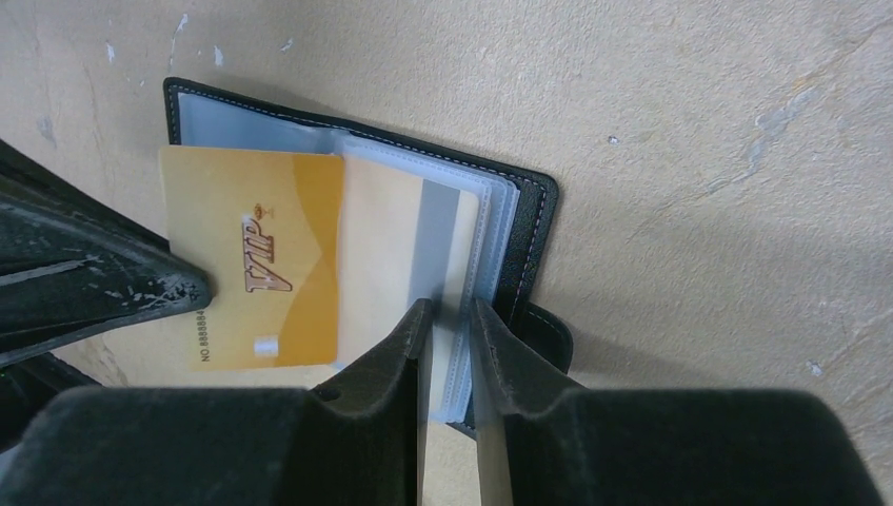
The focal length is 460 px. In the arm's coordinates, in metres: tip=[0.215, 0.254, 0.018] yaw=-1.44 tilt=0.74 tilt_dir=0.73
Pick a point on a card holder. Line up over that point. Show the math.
Card holder: at (537, 187)
Where the gripper would land: (453, 305)
Offset right in the image: about 0.024 m
Offset up in the image: about 0.039 m
Image right, in the arm's axes = (cos(yaw), sin(yaw)) = (cos(-1.44), sin(-1.44)) = (0.130, -0.991)
Image up, in the arm's axes = (-sin(yaw), cos(yaw)) = (0.991, 0.130)
Move = offset right * image right + offset up * image up = 0.024 * (0.130, -0.991) + 0.039 * (0.991, 0.130) = (0.042, -0.019) m
New position = tip + move = (0.215, 0.254) + (0.042, -0.019) = (0.257, 0.235) m
Length of the move = sqrt(0.042^2 + (-0.019)^2) = 0.046 m
Already lined up (within 0.02 m)? 0.046 >= 0.02, so no
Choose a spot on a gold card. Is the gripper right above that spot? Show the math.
Gold card: at (252, 199)
Where the gripper would land: (453, 305)
Offset right in the image: about -0.062 m
Offset up in the image: about 0.033 m
Image right, in the arm's axes = (cos(yaw), sin(yaw)) = (cos(-1.44), sin(-1.44)) = (0.130, -0.991)
Image up, in the arm's axes = (-sin(yaw), cos(yaw)) = (0.991, 0.130)
Move = offset right * image right + offset up * image up = -0.062 * (0.130, -0.991) + 0.033 * (0.991, 0.130) = (0.025, 0.066) m
New position = tip + move = (0.215, 0.254) + (0.025, 0.066) = (0.240, 0.320) m
Length of the move = sqrt(0.025^2 + 0.066^2) = 0.071 m
Lined up (within 0.02 m)? 0.071 >= 0.02, so no
